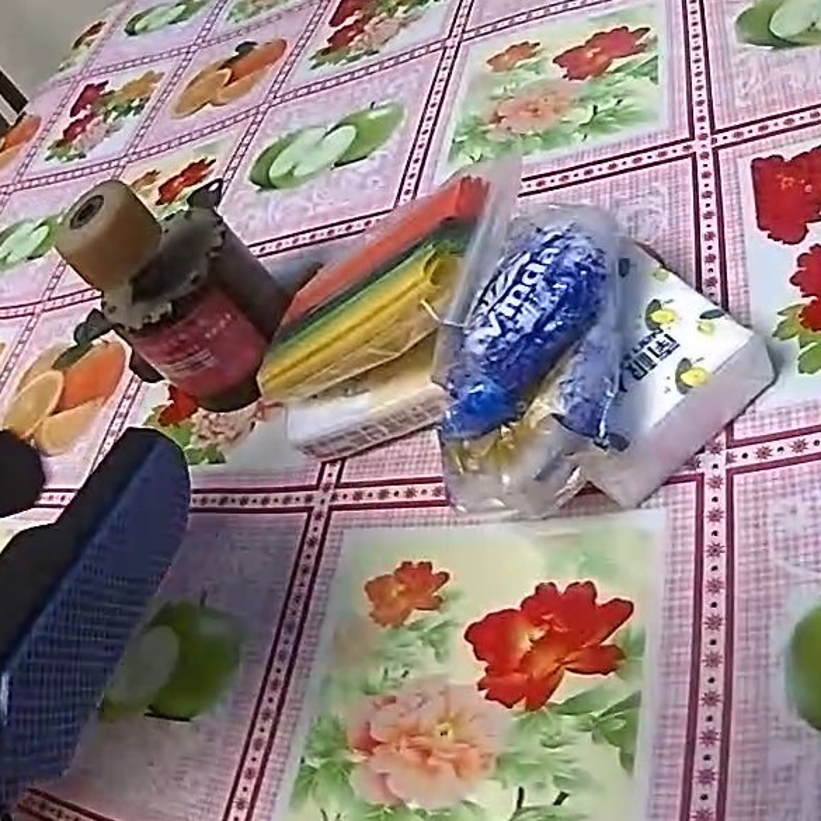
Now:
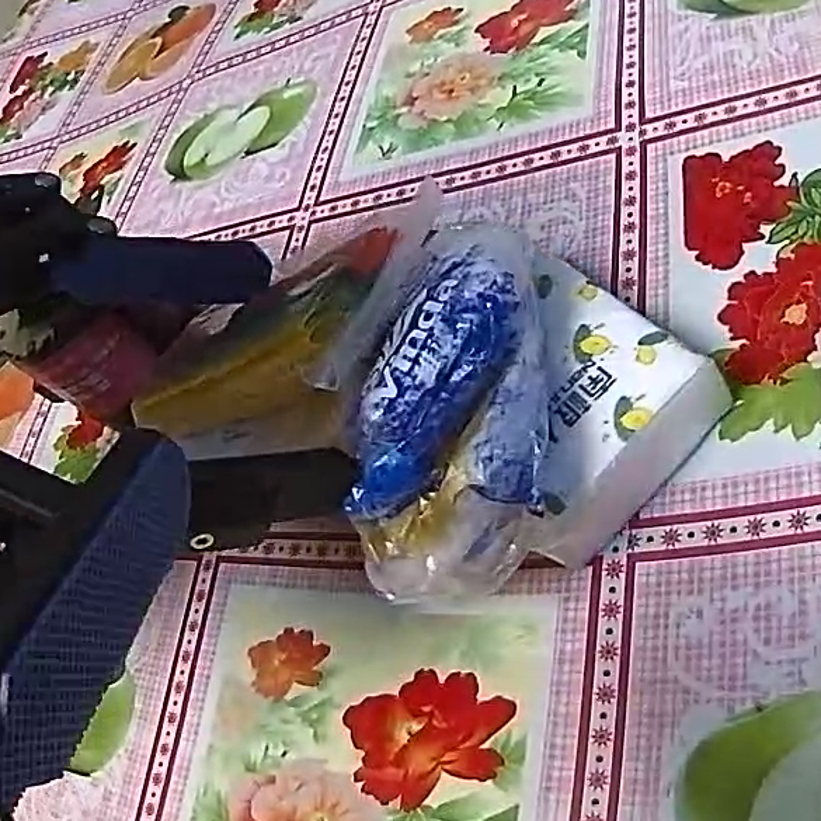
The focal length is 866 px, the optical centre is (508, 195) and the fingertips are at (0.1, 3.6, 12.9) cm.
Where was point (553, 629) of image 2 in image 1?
[663, 536]
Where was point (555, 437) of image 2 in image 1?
[623, 387]
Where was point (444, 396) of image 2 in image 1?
[538, 342]
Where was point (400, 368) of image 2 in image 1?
[505, 313]
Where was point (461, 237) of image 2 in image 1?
[558, 217]
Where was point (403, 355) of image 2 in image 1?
[508, 303]
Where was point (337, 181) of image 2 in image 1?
[431, 186]
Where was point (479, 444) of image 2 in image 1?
[563, 382]
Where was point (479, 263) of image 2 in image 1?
[577, 238]
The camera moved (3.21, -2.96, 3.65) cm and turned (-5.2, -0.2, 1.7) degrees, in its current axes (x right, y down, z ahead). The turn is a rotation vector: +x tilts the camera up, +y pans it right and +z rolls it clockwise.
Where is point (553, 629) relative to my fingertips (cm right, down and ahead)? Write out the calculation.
In image 1: (663, 536)
Lens distortion: too large to triangulate
Depth ≈ 17.2 cm
Right of the camera ≈ 1.0 cm
Down from the camera ≈ 9.5 cm
From the fingertips = (right, down, depth) − fingertips = (1.0, 9.5, 17.2) − (0.1, 3.6, 12.9) = (0.9, 5.9, 4.3) cm
Between the fingers? no
